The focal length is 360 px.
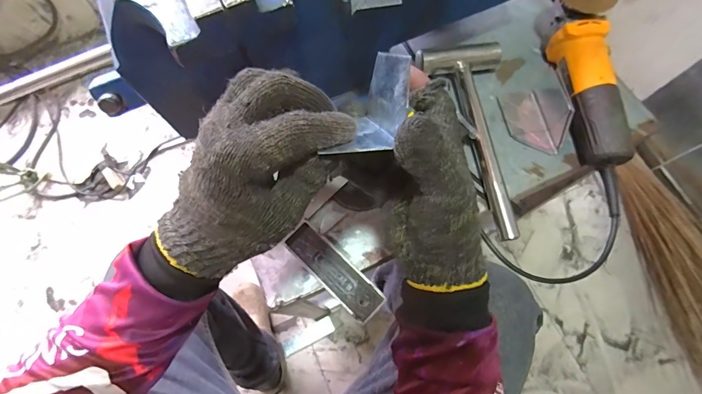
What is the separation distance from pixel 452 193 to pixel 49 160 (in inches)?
52.06

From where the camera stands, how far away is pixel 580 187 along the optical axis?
1.037m

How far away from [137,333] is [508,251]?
954 millimetres

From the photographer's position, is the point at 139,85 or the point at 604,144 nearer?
the point at 139,85

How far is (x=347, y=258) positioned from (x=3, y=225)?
1.148 m

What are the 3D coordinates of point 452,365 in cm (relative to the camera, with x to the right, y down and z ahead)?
(7.4, 12.3, 25.8)

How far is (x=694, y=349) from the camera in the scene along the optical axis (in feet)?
2.915

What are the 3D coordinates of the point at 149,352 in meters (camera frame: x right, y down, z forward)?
(-0.144, 0.112, 0.255)

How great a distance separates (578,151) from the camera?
1.587 feet

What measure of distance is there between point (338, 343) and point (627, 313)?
76.5cm

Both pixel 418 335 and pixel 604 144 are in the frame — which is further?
pixel 604 144

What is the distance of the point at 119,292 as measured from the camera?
0.766 feet

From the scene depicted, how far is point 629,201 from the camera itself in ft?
3.269

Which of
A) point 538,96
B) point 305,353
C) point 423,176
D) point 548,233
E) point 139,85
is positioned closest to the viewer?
point 423,176

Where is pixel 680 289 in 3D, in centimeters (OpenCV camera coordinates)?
(83.6, 23.5, 90.2)

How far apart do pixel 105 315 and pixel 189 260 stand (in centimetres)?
7.3

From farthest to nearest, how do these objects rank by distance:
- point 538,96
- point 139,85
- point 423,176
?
1. point 538,96
2. point 139,85
3. point 423,176

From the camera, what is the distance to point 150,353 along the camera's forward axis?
10.06 inches

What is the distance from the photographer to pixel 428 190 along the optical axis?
230 millimetres

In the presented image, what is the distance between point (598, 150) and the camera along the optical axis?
18.07 inches

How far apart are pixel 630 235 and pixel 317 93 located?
3.656 feet

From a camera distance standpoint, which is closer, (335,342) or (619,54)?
(335,342)

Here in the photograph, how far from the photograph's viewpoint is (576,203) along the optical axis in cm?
104.1
